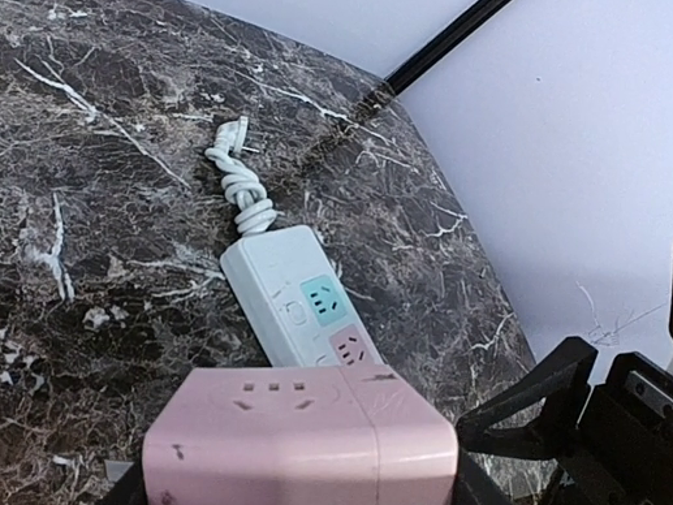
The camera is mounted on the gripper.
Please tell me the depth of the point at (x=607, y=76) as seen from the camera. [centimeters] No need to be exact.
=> ~62 cm
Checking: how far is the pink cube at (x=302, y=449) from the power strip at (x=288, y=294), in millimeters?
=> ~223 mm
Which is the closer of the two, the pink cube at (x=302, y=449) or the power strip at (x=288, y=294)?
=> the pink cube
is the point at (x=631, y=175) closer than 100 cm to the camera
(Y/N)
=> Y
